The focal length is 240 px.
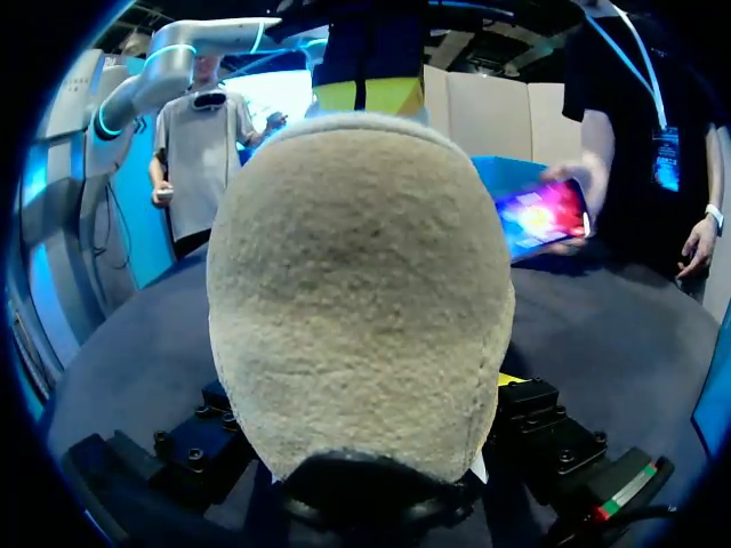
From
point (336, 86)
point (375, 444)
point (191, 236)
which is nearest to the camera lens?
point (375, 444)

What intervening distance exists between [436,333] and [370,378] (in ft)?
0.052

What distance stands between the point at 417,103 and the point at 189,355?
0.229 m

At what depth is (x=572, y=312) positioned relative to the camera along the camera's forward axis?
0.566ft

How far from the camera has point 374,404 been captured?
0.043 m

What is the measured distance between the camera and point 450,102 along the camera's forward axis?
1641 mm

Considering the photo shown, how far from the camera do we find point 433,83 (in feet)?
4.985

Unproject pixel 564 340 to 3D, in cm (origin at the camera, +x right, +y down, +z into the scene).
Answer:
(14.3, 4.7, 14.3)

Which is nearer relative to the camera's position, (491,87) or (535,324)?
(535,324)

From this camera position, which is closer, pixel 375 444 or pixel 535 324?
pixel 375 444

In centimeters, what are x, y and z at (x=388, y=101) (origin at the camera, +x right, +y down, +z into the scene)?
(0.3, -6.8, 7.2)

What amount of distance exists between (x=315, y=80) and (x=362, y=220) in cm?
8.4

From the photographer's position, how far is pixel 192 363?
13.8 cm

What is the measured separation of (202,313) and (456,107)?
2.309 m

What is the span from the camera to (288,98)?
1.472 metres

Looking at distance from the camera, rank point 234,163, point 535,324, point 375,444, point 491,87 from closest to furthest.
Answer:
point 375,444, point 535,324, point 234,163, point 491,87

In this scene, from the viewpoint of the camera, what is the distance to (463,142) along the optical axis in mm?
1797

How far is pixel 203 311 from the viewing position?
20.7 centimetres

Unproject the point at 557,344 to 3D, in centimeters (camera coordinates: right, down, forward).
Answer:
(13.3, 4.8, 14.1)

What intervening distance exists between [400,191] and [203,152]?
100.9 centimetres

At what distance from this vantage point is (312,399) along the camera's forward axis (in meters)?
0.043

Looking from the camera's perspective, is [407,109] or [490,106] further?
[490,106]
